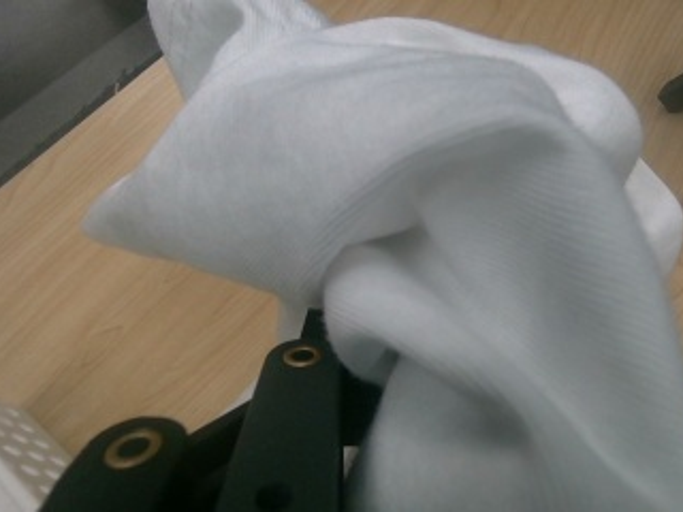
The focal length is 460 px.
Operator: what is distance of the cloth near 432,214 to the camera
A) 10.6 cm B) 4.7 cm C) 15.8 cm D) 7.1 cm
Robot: D)
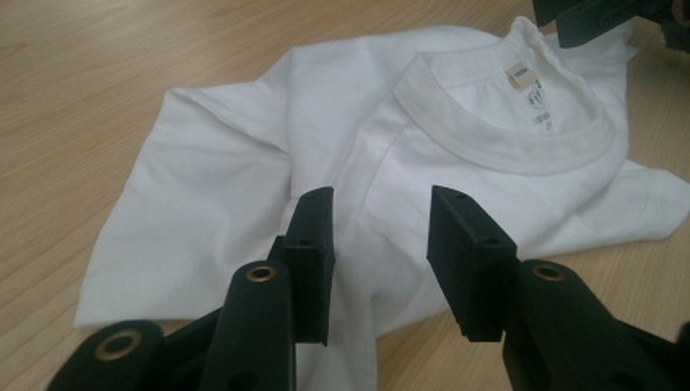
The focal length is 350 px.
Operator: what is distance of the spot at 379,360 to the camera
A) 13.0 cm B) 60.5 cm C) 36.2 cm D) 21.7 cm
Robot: A)
